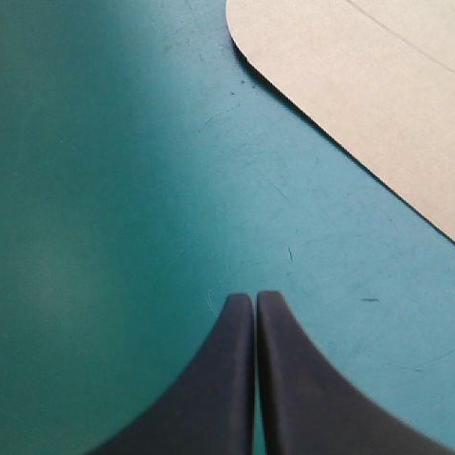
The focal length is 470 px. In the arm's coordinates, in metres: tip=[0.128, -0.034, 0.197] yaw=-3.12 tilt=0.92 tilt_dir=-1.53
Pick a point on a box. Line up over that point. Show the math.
Box: at (423, 105)
Going straight down, the gripper lands at: (263, 412)
Offset right in the image ≈ 0.118 m
Offset up in the image ≈ 0.190 m
Image right, in the arm's axes = (cos(yaw), sin(yaw)) = (cos(-3.12), sin(-3.12)) = (-1.000, -0.022)
Image up, in the arm's axes = (-sin(yaw), cos(yaw)) = (0.022, -1.000)
Move = offset right × image right + offset up × image up = 0.118 × (-1.000, -0.022) + 0.190 × (0.022, -1.000) = (-0.114, -0.193) m
New position = tip + move = (0.128, -0.034) + (-0.114, -0.193) = (0.014, -0.227) m
Distance to move = √((-0.114)² + (-0.193)²) = 0.224 m
Lined up before the move (within 0.02 m)? 0.224 ≥ 0.02, so no
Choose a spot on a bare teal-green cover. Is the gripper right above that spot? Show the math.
Bare teal-green cover: at (92, 190)
Going straight down, the gripper lands at: (263, 412)
Offset right in the image ≈ -0.110 m
Offset up in the image ≈ 0.141 m
Image right, in the arm's axes = (cos(yaw), sin(yaw)) = (cos(-3.12), sin(-3.12)) = (-1.000, -0.022)
Image up, in the arm's axes = (-sin(yaw), cos(yaw)) = (0.022, -1.000)
Move = offset right × image right + offset up × image up = -0.110 × (-1.000, -0.022) + 0.141 × (0.022, -1.000) = (0.113, -0.139) m
New position = tip + move = (0.128, -0.034) + (0.113, -0.139) = (0.241, -0.173) m
Distance to move = √(0.113² + (-0.139)²) = 0.179 m
Lined up (within 0.02 m)? 0.179 ≥ 0.02, so no
